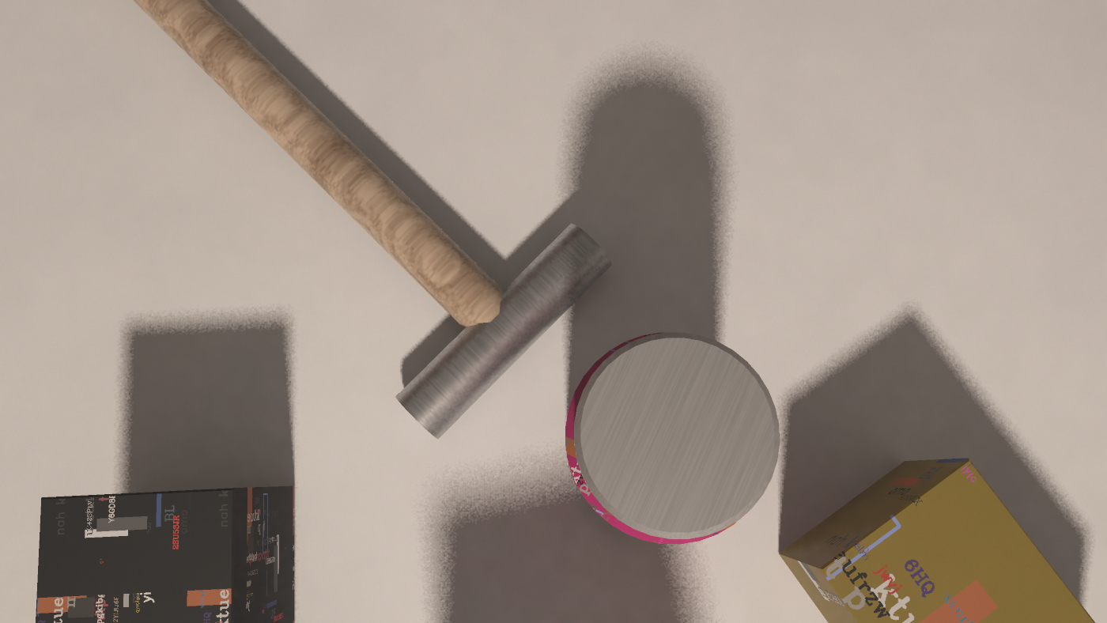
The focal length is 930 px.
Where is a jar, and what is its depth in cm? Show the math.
Pixel: (672, 437)
Endpoints: (672, 332), (672, 543)
Span in pixels = 543 − 332 = 211 px
True span ≈ 6.4 cm
Depth = focal length × true span ÷ span in pixels = 930 × 6.4 ÷ 211 = 28.2 cm
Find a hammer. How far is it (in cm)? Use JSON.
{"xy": [395, 224], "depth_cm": 41.6}
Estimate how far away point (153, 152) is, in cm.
45.0
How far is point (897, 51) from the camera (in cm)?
45.3
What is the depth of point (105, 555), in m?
0.34
